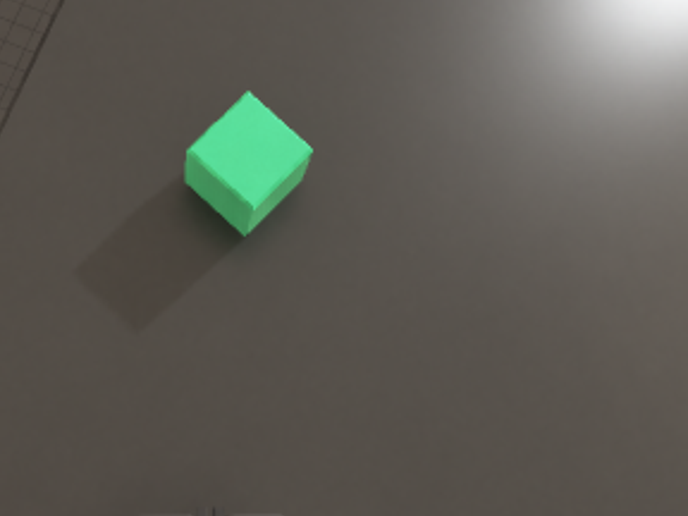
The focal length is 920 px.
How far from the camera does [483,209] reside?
0.259m

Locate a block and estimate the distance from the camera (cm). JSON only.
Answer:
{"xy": [247, 163], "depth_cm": 22.6}

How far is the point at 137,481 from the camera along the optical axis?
0.220m

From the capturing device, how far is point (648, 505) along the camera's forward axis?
0.799 feet

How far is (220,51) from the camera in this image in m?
0.257

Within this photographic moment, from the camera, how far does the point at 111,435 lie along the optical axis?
0.222m

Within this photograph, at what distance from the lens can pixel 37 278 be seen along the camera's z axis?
230mm

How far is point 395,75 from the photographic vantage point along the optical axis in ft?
0.870

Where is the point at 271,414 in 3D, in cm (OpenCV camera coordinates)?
(-1.8, 4.0, 23.2)

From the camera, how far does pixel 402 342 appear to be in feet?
0.799

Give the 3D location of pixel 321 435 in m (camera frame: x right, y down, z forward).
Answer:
(-0.006, 0.045, 0.233)
